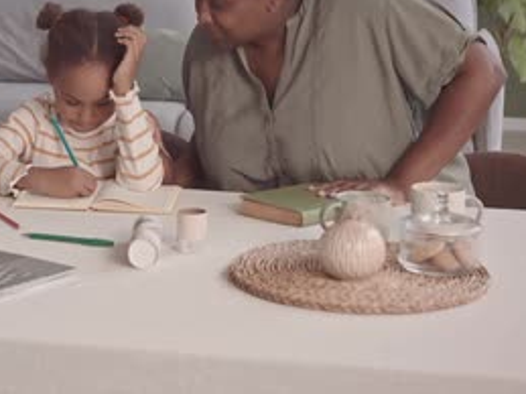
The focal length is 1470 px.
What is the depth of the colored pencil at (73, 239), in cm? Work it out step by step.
Edge pixels: (23, 235), (114, 243)
Actual span parallel to the image plane ≈ 14.3 cm
Span in the image = √((114 - 23)² + (243 - 235)²) = 91 px
Distance from the camera = focal length × actual span / span in the image = 1470 × 14.3 / 91 = 231.0 cm
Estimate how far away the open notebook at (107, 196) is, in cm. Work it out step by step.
Edge pixels: (17, 193), (177, 201)
Actual span parallel to the image plane ≈ 27.3 cm
Span in the image = √((177 - 17)² + (201 - 193)²) = 160 px
Distance from the camera = focal length × actual span / span in the image = 1470 × 27.3 / 160 = 250.8 cm
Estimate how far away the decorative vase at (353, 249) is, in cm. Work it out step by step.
Edge pixels: (318, 249), (387, 249)
Actual span parallel to the image plane ≈ 9.7 cm
Span in the image = 387 - 318 = 69 px
Distance from the camera = focal length × actual span / span in the image = 1470 × 9.7 / 69 = 206.7 cm
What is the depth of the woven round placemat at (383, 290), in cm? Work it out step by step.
Edge pixels: (227, 267), (485, 291)
Actual span parallel to the image plane ≈ 36.1 cm
Span in the image = √((485 - 227)² + (291 - 267)²) = 259 px
Distance from the camera = focal length × actual span / span in the image = 1470 × 36.1 / 259 = 204.9 cm
